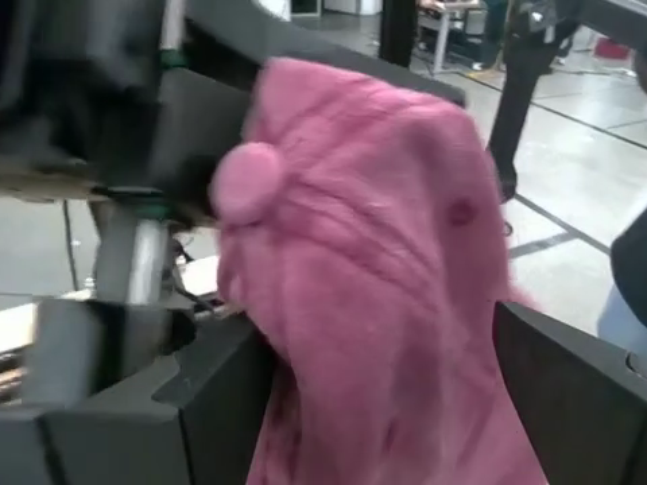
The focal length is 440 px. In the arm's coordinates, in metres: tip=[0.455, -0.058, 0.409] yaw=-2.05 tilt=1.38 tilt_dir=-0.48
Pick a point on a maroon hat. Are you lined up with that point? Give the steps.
Maroon hat: pixel (372, 270)
Where the gripper would land if lowered vertically: (388, 322)
Error right in the image: about -0.005 m
Error up in the image: about -0.007 m, after correcting for the viewing angle (in raw pixels, the point is above the landing spot)
Image right, in the arm's axes = (cos(yaw), sin(yaw)) = (cos(-2.05), sin(-2.05)) = (-0.461, -0.887)
Image up, in the arm's axes = (-sin(yaw), cos(yaw)) = (0.887, -0.461)
Move = error right * image right + error up * image up = -0.005 * (-0.461, -0.887) + (-0.007) * (0.887, -0.461) = (-0.004, 0.008) m
Goal = tip + move = (0.455, -0.058) + (-0.004, 0.008) = (0.451, -0.050) m
Distance to move = sqrt((-0.004)^2 + 0.008^2) = 0.009 m
Lined up (within 0.02 m)? 0.009 < 0.02, so yes
